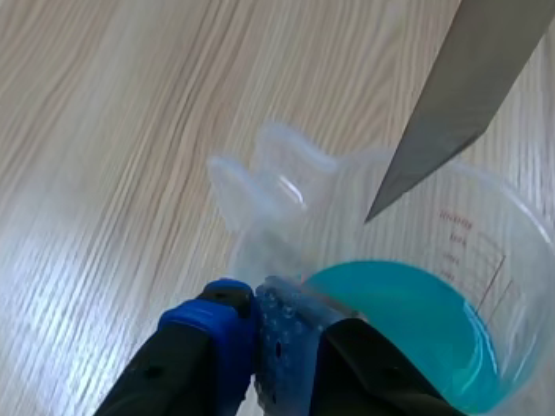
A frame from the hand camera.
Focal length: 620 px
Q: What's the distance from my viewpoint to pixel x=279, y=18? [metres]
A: about 0.38 metres
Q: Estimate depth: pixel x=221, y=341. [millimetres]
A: about 101 millimetres
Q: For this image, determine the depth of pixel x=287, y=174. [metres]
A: about 0.31 metres
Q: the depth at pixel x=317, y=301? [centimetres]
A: about 11 centimetres
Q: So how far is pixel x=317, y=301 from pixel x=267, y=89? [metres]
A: about 0.25 metres
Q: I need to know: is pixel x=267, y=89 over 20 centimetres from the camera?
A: yes
